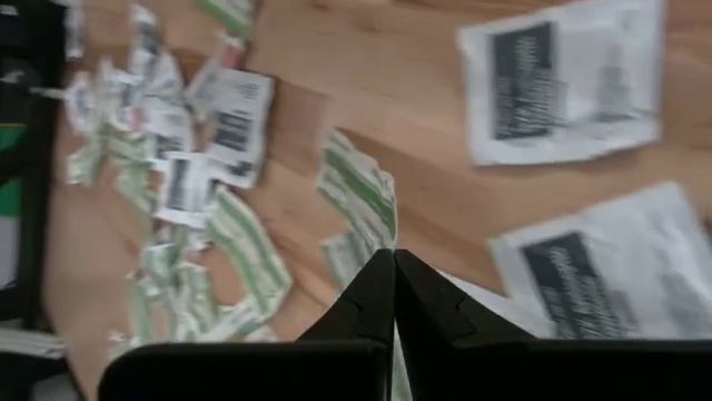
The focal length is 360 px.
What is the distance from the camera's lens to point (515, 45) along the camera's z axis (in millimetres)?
123

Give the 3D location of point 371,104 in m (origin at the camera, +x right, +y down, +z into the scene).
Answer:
(0.005, -0.044, 0.160)

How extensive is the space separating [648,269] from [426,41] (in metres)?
0.108

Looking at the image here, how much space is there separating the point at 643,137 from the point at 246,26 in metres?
0.204

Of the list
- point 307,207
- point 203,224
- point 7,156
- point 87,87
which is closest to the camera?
point 307,207

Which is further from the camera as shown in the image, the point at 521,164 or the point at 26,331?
the point at 26,331

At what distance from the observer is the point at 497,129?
0.417 ft

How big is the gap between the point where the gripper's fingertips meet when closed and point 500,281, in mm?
44

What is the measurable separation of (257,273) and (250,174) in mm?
57

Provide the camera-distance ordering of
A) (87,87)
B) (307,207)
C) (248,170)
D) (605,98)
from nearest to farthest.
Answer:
(605,98) → (307,207) → (248,170) → (87,87)

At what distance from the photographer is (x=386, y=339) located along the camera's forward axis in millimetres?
58

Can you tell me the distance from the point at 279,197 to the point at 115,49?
26.9 cm

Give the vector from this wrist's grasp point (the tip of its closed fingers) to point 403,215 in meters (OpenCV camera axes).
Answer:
(0.007, -0.013, 0.043)

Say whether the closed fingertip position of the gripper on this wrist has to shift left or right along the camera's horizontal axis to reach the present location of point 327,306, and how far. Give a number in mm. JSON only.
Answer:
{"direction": "left", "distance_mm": 27}

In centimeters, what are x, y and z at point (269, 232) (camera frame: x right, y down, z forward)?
(-5.1, 1.6, 20.3)

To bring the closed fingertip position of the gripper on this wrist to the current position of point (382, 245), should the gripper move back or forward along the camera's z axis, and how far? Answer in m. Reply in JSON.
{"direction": "forward", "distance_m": 0.049}

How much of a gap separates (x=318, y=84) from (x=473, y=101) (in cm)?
8.1

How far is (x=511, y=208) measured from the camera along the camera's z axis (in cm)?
12.5

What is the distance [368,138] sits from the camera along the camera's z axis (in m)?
0.161

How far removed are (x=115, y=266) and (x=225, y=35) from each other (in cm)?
25.1

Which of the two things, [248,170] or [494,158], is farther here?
[248,170]

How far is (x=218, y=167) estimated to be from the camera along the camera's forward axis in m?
0.225

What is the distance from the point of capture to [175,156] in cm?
25.8

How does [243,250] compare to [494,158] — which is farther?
[243,250]

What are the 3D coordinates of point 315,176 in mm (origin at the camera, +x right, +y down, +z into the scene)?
(-23, -13, 182)

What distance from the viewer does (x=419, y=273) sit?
3.41 inches

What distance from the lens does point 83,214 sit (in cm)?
39.5
